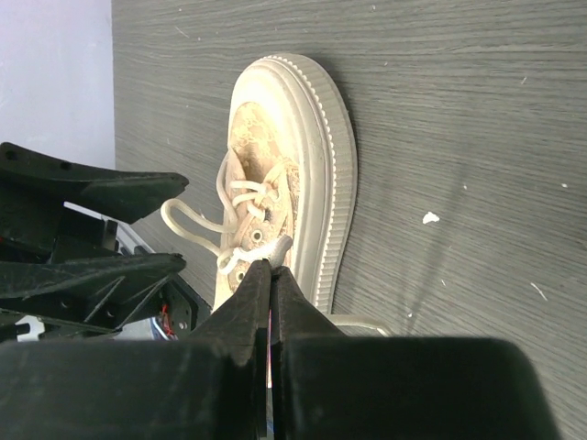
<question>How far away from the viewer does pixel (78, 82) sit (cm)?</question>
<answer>Approximately 65.0 cm</answer>
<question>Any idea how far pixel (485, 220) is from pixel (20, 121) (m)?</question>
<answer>Approximately 0.696 m</answer>
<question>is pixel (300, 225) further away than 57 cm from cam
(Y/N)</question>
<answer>N</answer>
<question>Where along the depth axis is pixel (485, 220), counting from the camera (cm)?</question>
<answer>Approximately 20.6 cm</answer>
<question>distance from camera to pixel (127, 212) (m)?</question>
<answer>Approximately 0.289 m</answer>
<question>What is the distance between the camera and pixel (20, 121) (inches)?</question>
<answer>Approximately 24.4 in</answer>
